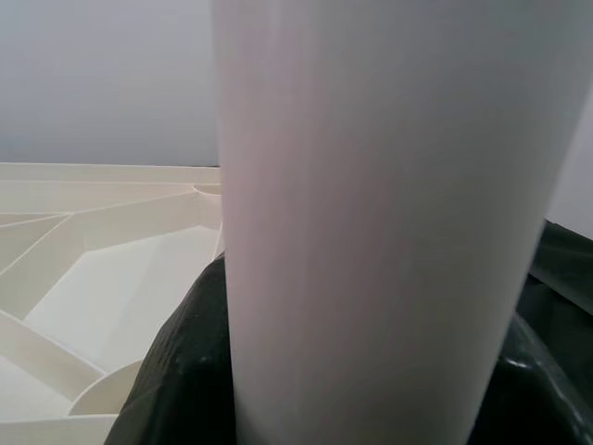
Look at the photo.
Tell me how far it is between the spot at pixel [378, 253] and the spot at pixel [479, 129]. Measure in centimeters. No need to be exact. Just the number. 2
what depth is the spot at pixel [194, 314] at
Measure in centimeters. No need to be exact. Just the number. 6
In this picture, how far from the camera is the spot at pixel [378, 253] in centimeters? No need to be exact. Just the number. 5
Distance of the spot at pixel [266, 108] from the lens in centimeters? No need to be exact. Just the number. 5
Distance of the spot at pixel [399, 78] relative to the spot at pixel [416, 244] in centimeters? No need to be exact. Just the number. 2
